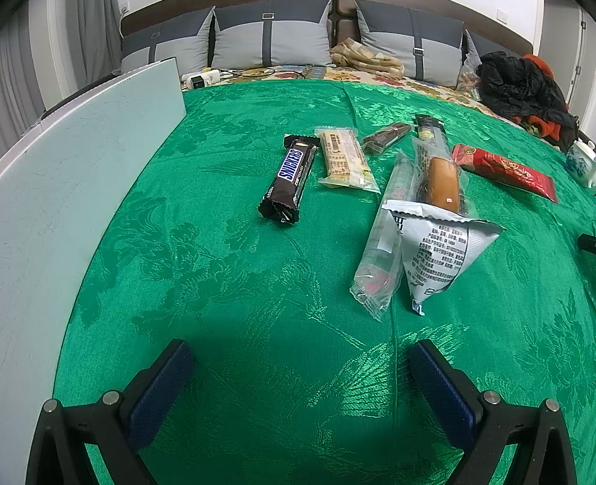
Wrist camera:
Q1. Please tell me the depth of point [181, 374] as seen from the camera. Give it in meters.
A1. approximately 0.089 meters

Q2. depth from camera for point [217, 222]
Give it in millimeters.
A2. approximately 165 millimeters

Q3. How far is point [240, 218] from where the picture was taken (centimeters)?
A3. approximately 16.6 centimeters

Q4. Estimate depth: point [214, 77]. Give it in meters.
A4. approximately 0.772 meters

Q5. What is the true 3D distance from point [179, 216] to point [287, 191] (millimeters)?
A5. approximately 81 millimeters

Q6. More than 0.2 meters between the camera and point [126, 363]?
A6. no

